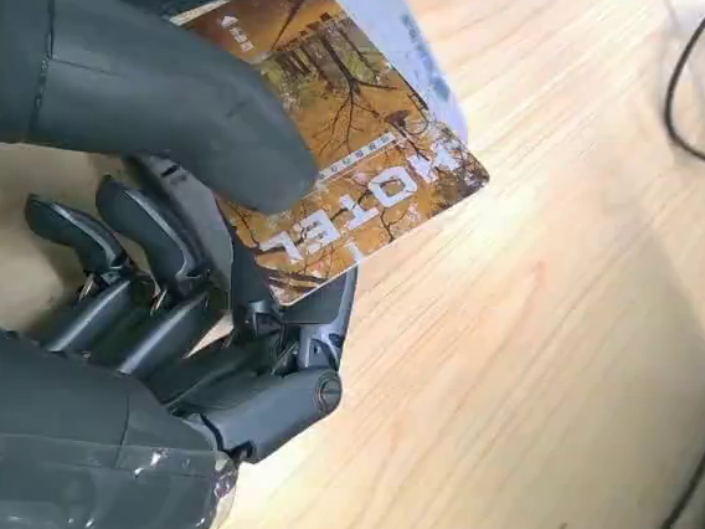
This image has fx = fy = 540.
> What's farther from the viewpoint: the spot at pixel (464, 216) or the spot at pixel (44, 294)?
the spot at pixel (464, 216)
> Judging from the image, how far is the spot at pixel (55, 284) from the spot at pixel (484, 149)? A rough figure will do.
8 in
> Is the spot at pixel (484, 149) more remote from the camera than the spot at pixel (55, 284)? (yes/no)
yes
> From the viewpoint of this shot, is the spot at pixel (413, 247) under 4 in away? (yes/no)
no
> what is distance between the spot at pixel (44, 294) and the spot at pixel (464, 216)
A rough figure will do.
8 in
